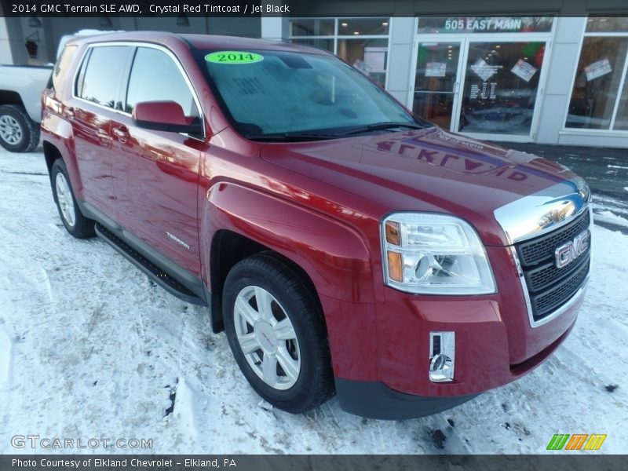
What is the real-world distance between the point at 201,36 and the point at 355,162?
5.39 ft

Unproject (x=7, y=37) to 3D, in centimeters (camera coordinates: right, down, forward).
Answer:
(-1022, -661, 1453)

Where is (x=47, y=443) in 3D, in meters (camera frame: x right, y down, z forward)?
(-1.25, 0.97, 2.04)

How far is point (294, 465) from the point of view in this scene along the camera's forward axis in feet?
6.50

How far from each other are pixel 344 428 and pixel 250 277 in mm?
895

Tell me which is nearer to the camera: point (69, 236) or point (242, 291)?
point (242, 291)

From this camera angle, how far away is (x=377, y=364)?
176 cm

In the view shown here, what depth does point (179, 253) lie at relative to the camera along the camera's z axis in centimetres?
276

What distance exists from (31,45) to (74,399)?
57.1ft

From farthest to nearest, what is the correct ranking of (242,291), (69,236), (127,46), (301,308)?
1. (69,236)
2. (127,46)
3. (242,291)
4. (301,308)

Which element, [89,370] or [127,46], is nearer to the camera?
[89,370]

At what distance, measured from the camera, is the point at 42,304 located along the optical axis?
3.17 m

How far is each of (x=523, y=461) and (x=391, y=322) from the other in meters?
1.03

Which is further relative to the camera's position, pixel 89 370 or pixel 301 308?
pixel 89 370

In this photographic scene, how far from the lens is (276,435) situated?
214cm

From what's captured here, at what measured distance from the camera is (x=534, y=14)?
9.91 m

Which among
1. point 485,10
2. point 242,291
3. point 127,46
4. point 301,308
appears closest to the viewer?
point 301,308

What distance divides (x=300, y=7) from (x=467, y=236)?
37.2 ft

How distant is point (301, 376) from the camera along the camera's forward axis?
6.66ft

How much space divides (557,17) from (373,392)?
36.2ft

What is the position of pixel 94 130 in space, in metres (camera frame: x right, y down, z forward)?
(-1.73, -0.82, 3.43)

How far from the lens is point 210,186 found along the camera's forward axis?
2.30 meters

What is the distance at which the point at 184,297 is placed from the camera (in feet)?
8.90
